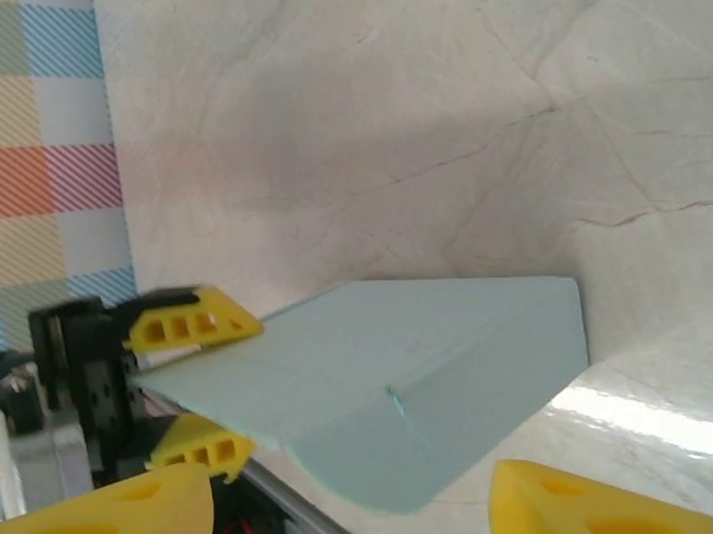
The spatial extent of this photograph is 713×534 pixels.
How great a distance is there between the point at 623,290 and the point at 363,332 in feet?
0.332

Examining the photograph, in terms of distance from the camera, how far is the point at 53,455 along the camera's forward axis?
0.607ft

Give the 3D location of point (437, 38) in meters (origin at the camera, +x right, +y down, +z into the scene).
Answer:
(0.038, -0.108, 0.262)

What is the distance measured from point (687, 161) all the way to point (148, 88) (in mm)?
528

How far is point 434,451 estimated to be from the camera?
0.162 m

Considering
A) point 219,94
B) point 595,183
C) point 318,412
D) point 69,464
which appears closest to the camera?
point 318,412

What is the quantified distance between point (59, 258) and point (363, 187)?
56.9cm

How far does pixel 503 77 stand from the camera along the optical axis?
23.8 cm

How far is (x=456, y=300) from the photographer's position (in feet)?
0.762

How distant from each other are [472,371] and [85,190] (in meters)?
0.708

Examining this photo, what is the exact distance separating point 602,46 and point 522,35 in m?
0.036

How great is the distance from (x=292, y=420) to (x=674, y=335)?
14.3 cm

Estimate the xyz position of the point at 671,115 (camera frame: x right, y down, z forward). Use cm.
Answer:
(10.7, -5.1, 18.9)

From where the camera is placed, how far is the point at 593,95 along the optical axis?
0.685 ft

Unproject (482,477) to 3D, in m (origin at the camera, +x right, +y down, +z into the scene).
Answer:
(0.066, 0.111, 0.286)

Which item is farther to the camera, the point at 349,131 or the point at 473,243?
the point at 349,131

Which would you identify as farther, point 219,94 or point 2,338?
point 2,338

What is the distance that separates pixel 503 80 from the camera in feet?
0.782

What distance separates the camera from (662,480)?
21.0cm

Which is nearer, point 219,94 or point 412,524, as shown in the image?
point 412,524

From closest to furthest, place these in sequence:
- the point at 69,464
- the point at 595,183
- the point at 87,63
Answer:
the point at 69,464 < the point at 595,183 < the point at 87,63

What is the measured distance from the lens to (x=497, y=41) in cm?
23.7

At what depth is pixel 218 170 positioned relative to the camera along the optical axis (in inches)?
18.62
